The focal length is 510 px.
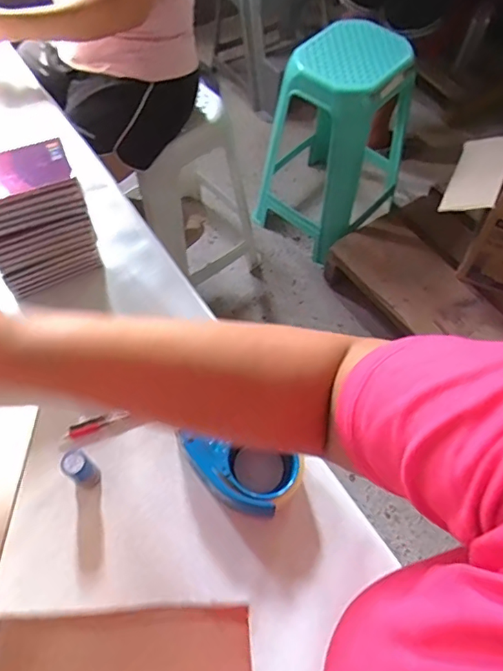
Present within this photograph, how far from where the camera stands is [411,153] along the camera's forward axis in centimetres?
179.7

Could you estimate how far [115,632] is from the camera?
286 mm

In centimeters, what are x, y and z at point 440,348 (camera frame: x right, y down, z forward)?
(10.6, 0.7, 28.8)

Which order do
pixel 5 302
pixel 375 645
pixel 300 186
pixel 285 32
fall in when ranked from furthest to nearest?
pixel 285 32
pixel 300 186
pixel 5 302
pixel 375 645

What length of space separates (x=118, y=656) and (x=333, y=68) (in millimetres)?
1342

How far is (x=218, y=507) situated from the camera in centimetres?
57.7

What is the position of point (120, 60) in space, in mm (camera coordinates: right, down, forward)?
(-266, -558, 1043)

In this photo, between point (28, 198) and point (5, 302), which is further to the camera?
point (5, 302)

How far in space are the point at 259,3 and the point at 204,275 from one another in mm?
932

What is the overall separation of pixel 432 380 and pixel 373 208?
1527mm

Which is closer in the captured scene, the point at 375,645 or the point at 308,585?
the point at 375,645

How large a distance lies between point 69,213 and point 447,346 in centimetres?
50.6

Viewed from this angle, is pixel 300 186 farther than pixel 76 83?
Yes

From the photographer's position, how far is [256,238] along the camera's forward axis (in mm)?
1721

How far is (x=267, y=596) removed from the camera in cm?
53.9

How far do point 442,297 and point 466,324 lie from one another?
0.104m

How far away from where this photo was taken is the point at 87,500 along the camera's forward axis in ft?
1.918

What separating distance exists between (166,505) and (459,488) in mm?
420

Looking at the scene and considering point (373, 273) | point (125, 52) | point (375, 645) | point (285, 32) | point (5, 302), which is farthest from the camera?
point (285, 32)

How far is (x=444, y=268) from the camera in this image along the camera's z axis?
4.755ft

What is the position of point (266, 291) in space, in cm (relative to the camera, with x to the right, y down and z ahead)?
(4.8, -14.3, 165.6)

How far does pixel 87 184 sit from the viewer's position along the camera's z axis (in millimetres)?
816

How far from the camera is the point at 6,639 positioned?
26.6 cm
